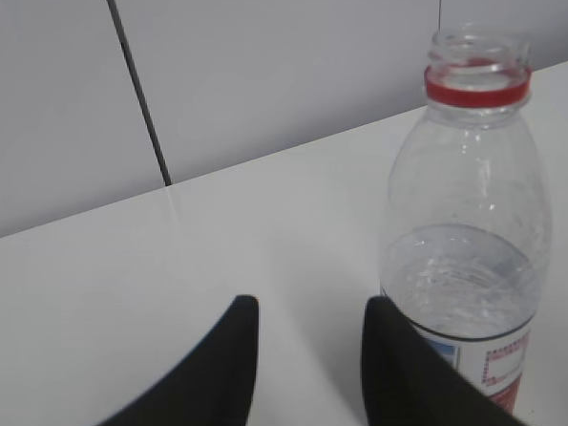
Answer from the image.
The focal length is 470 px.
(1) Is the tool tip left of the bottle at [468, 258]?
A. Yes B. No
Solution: A. Yes
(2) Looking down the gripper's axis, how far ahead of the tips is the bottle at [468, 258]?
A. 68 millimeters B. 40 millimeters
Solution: B. 40 millimeters
